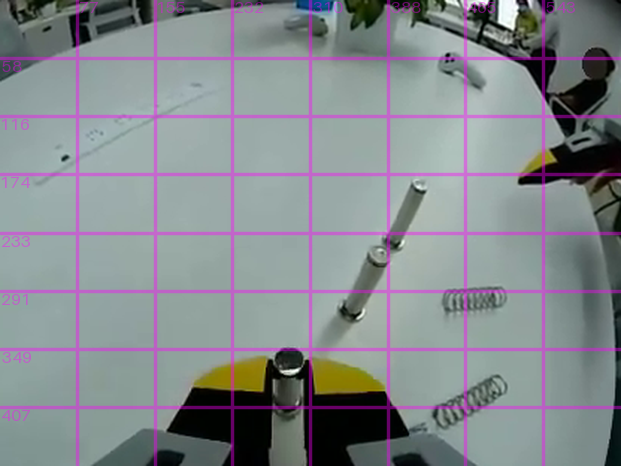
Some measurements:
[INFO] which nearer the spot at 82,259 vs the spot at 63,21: The spot at 82,259
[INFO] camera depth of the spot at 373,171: 30cm
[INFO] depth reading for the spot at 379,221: 25cm
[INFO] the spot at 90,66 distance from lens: 46cm
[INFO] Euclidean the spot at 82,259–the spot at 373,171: 27cm
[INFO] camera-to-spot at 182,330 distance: 17cm
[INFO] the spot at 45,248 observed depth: 18cm
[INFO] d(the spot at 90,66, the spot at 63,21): 220cm
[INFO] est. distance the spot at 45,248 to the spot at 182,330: 14cm
